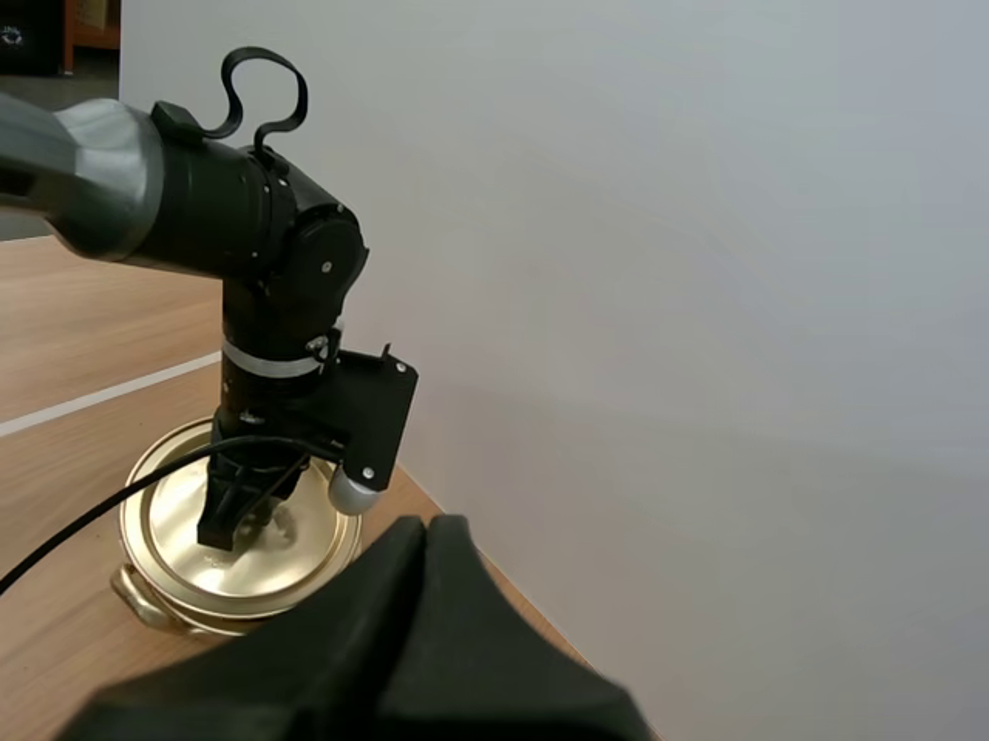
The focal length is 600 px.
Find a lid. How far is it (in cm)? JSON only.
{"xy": [280, 562], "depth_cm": 45.0}
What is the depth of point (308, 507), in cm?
49.4
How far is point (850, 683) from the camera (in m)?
0.441
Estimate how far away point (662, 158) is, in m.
0.390
